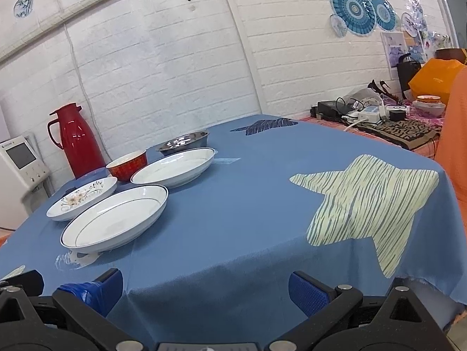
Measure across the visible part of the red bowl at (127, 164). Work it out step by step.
Physical size ≈ 9.5 cm
Edge pixels: (112, 175), (147, 158)
Apparent size = √((147 − 112)² + (175 − 158)²) = 39 px
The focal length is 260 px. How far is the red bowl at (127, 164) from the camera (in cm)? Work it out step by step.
Distance = focal length × physical size / apparent size = 260 × 9.5 / 39 = 63.3 cm
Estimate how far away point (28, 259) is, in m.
0.389
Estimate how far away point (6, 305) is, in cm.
6.3
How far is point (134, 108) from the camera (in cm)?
98.5
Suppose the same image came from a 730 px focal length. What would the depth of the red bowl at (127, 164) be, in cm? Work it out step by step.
Distance = focal length × physical size / apparent size = 730 × 9.5 / 39 = 177.8 cm
